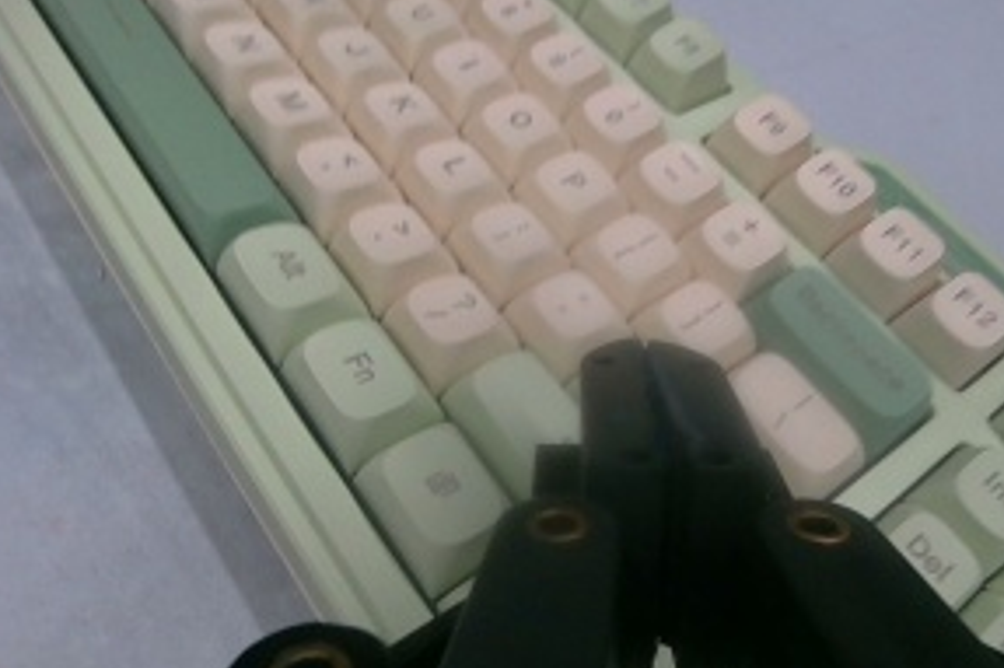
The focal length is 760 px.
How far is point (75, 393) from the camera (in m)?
0.135
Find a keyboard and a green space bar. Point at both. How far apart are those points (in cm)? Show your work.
Keyboard: pixel (432, 173), depth: about 14.3 cm
Green space bar: pixel (215, 187), depth: about 13.2 cm
Gap across the image: about 3.6 cm
Depth gap = 14.3 - 13.2 = 1.1 cm
Straight-line distance = sqrt(gap across the image^2 + depth gap^2) = sqrt(3.6^2 + 1.1^2) = 3.8 cm
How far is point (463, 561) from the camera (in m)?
0.108
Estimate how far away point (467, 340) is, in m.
0.125
